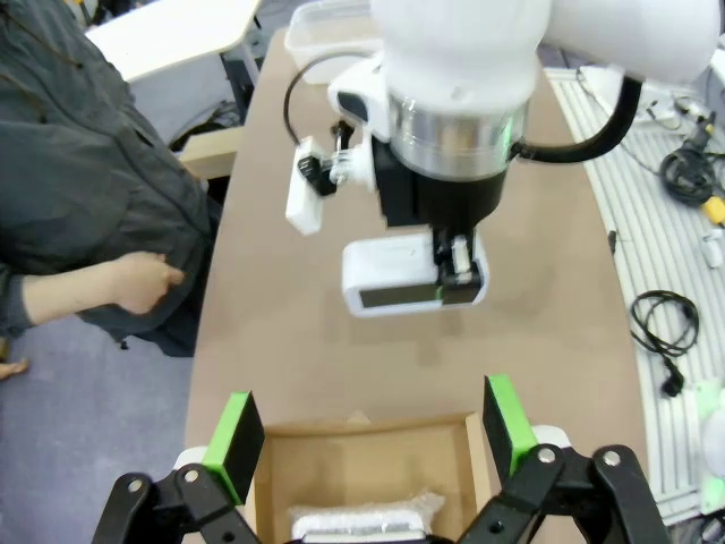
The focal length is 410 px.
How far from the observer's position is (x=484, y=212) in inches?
10.76

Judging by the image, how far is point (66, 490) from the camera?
1.32 metres

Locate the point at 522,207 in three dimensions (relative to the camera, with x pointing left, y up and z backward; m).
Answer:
(-0.234, 0.105, -0.578)

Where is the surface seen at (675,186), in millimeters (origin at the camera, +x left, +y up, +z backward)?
(-657, 195, -683)

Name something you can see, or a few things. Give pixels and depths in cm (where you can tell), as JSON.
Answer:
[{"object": "clear plastic tub", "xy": [323, 24]}, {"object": "box", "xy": [363, 470], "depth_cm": 44.8}]

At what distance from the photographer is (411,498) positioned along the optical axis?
16.79 inches

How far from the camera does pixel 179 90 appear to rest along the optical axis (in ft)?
7.60

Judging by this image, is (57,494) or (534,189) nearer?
(534,189)

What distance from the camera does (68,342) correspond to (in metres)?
1.64

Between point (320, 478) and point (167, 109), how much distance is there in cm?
252.6

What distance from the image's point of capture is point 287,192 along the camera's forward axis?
64.1 centimetres

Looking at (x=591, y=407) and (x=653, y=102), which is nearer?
(x=591, y=407)

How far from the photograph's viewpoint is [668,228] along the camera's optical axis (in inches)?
26.62

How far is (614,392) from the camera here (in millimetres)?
445

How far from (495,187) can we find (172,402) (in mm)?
1577

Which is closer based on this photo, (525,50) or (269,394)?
(525,50)

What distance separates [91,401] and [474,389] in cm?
175.1

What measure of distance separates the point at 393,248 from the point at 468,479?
0.913ft
